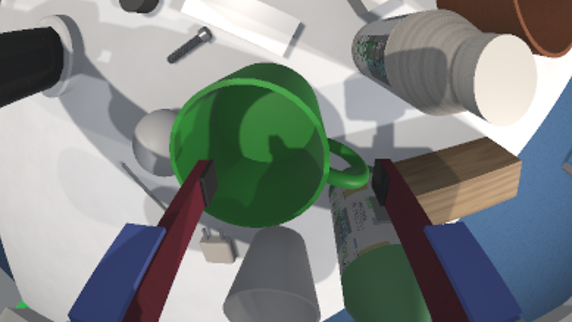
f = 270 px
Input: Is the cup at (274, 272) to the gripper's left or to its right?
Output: Left.
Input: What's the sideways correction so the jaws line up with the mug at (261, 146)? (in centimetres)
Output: Left by 2.9 centimetres.
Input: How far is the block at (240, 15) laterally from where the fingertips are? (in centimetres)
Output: Left by 4.0 centimetres.
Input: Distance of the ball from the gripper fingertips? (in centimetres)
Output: About 11.4 centimetres.
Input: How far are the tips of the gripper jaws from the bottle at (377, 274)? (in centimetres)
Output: About 7.1 centimetres.
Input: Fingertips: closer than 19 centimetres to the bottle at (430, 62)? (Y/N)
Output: Y.
